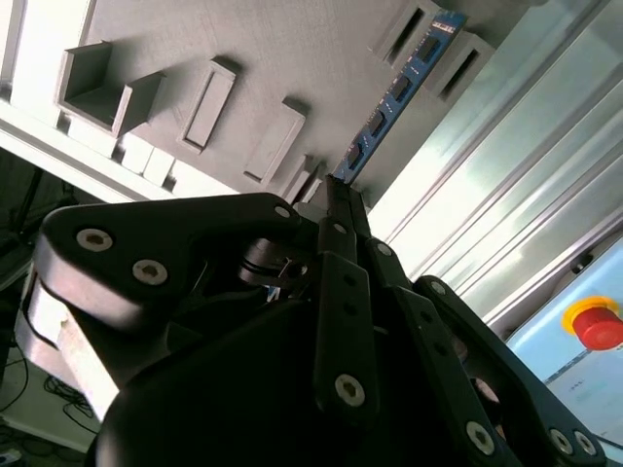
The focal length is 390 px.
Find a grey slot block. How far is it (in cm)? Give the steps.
Location: (210, 101)
Opposite edges: (190, 149), (224, 67)
Span in pixels = sqrt((224 - 190)^2 + (149 - 67)^2) = 89 px
True span: about 5.6 cm
Distance = focal length * true span / span in pixels = 390 * 5.6 / 89 = 24.5 cm
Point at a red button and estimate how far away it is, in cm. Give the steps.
Location: (598, 326)
Opposite edges: (597, 307), (597, 349)
Span in pixels = 349 - 307 = 42 px
True span: about 2.8 cm
Distance = focal length * true span / span in pixels = 390 * 2.8 / 42 = 26.0 cm
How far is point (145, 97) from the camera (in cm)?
22.9
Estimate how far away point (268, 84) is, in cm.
23.4
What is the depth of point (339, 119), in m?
0.242
